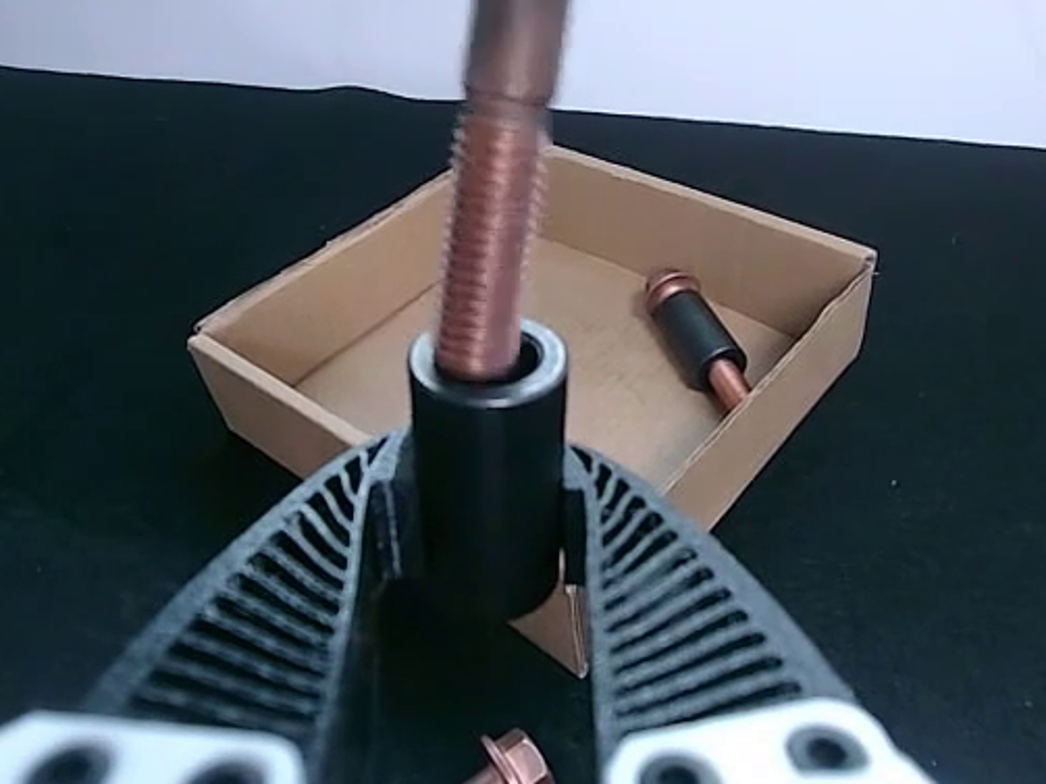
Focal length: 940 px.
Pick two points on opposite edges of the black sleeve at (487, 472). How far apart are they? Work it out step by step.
Real size ≈ 1.8 cm
Endpoints: (416, 475), (559, 470)
Size in pixels = sqrt((559 - 416)^2 + (475 - 470)^2) = 143 px
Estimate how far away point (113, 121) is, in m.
0.54
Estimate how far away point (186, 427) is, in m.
0.33
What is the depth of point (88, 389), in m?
0.35
